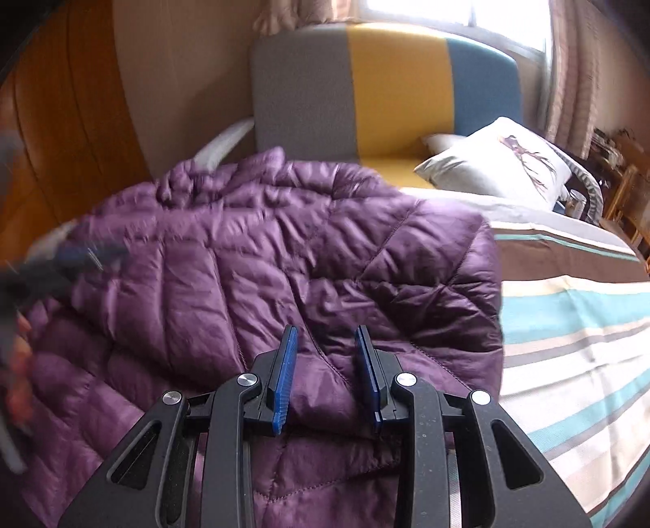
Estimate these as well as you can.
distance from camera to pixel (418, 169):
52 centimetres
pixel (431, 230) distance from lens:
15 centimetres
nearest to cam (pixel (315, 445)|pixel (334, 74)):
pixel (315, 445)
pixel (158, 191) z-depth:
24 centimetres
d(pixel (158, 191), pixel (418, 169)):
51 centimetres
pixel (425, 154) depth from viewpoint:
80 centimetres
